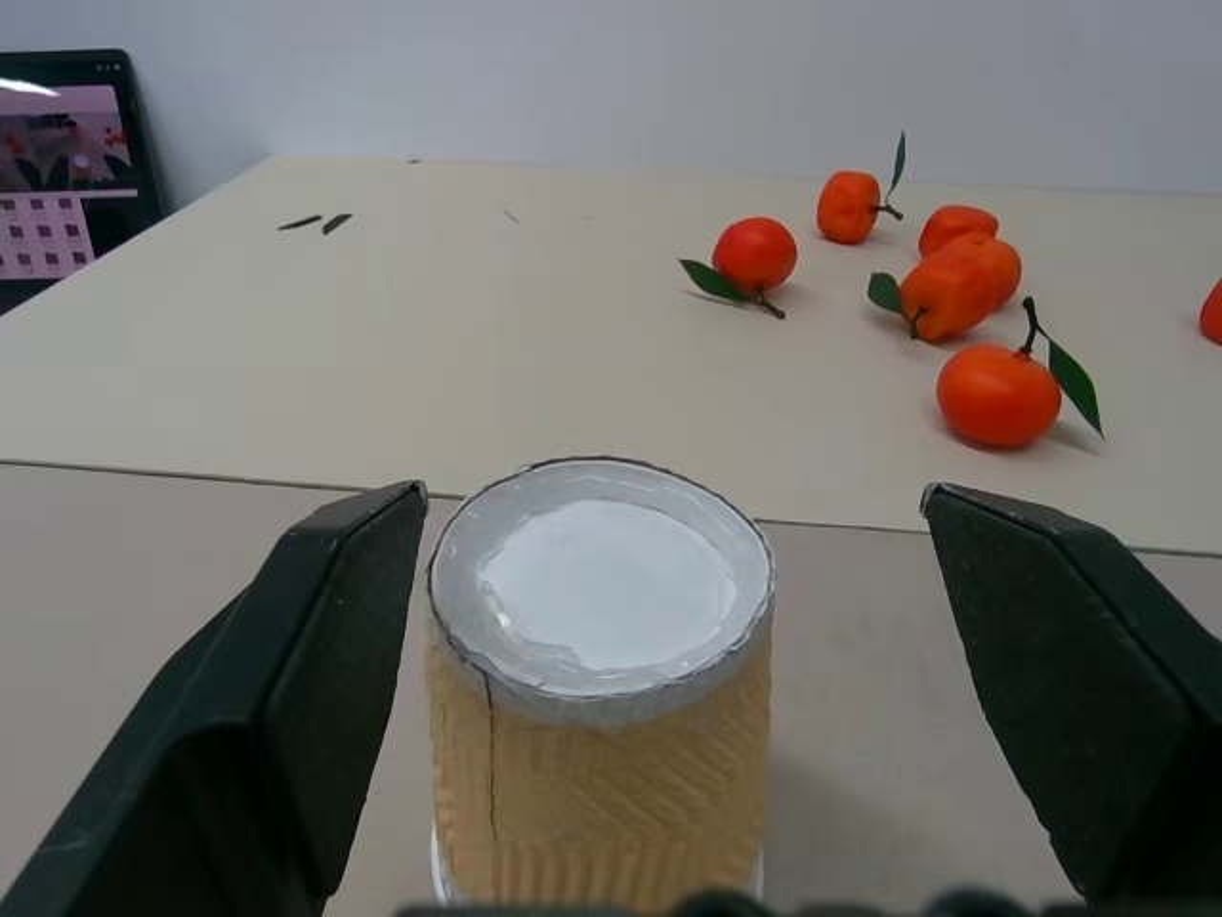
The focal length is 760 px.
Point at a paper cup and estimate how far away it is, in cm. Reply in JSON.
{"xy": [598, 698], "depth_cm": 9.2}
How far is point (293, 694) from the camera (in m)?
0.061
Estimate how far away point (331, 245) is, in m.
0.451
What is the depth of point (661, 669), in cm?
9.5
